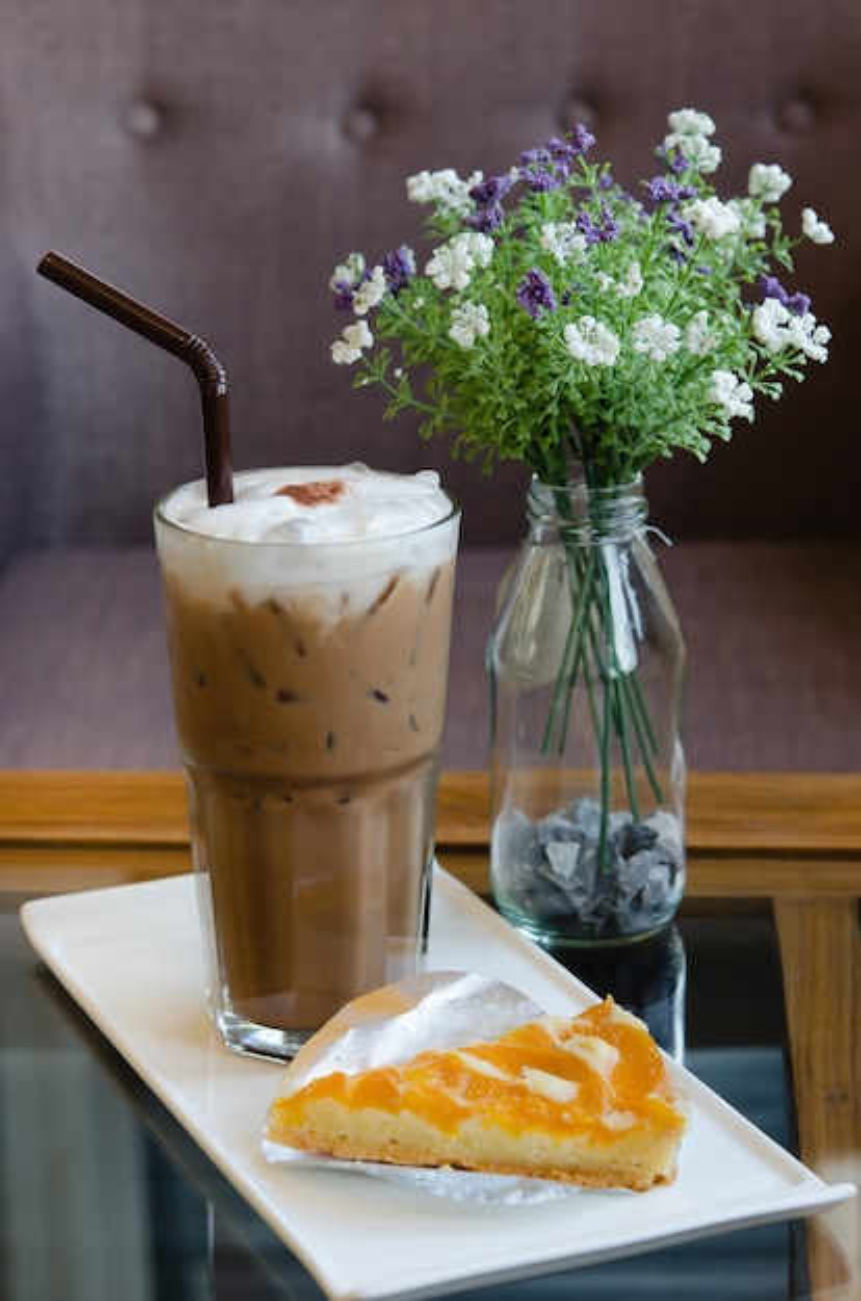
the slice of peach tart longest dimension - 10.9 cm
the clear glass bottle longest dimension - 14.8 cm
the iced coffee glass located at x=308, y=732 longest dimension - 16.7 cm
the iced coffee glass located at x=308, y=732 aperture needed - 7.5 cm
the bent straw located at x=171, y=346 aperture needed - 0.8 cm
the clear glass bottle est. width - 5.9 cm
